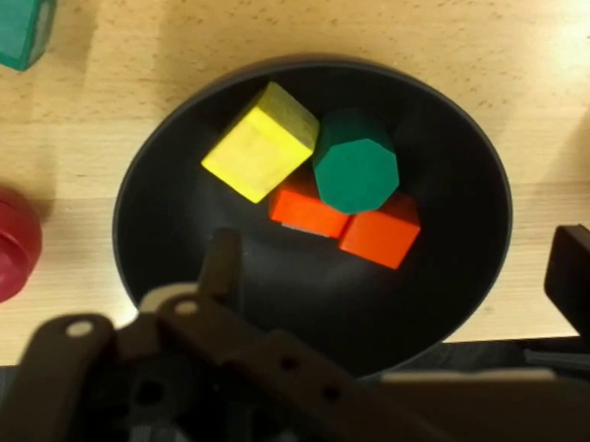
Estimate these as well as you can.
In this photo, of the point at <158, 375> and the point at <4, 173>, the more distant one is the point at <4, 173>.
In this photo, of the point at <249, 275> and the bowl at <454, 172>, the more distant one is the point at <249, 275>.
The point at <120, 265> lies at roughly 23 centimeters from the camera.
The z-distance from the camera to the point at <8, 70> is 26 centimeters.
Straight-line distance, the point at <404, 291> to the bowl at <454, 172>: 7 centimeters.
